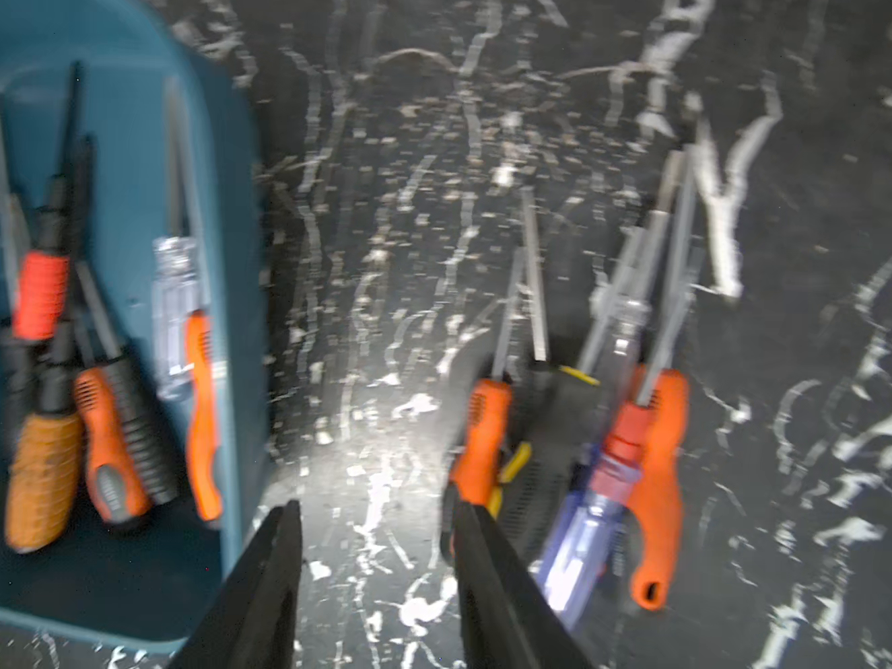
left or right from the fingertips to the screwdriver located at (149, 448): Left.
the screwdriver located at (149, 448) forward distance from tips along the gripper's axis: 10.3 centimeters.
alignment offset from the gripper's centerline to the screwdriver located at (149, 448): Left by 11.8 centimeters, down by 8.9 centimeters.
